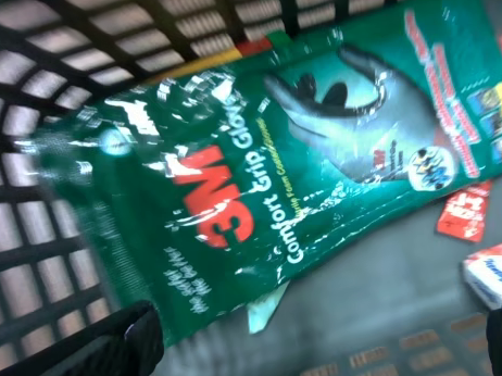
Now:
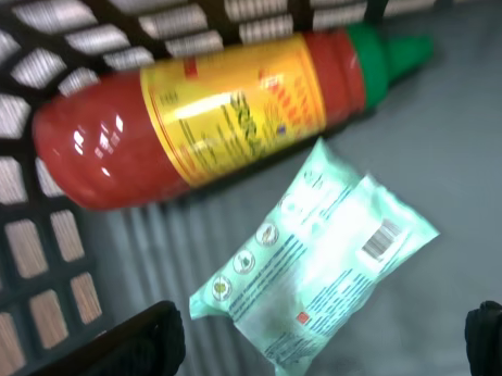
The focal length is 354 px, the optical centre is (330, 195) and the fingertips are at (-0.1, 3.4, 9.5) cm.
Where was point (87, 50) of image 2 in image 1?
[78, 69]
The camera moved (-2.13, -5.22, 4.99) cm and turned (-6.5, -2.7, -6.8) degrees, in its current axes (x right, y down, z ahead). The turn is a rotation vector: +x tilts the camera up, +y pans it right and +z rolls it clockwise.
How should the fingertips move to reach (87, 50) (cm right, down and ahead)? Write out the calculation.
Match in image 1: (78, 69)
Lens distortion: small
Without the rotation = (78, 69) rotated by (6.5, 2.7, 6.8) degrees = (109, -3)
Shift in y = -3 - 50 = -53 px
Pixels from centre = -3 - 195 = -198 px
Depth = (focal length * move down - pixels from centre * move ahead) / shift = (354 * (-5.22) - (-198) * 4.99) / (-53) = (-1847.88 - (-988.02)) / (-53) = -859.86 / (-53) = 16.2 cm
Right of the camera ~ -11.2 cm
Down from the camera ~ -6.8 cm
Offset = (right, down, depth) - fingertips = (-11.2, -6.8, 16.2) - (-0.1, 3.4, 9.5) = (-11.1, -10.2, 6.7) cm
Between the fingers? no
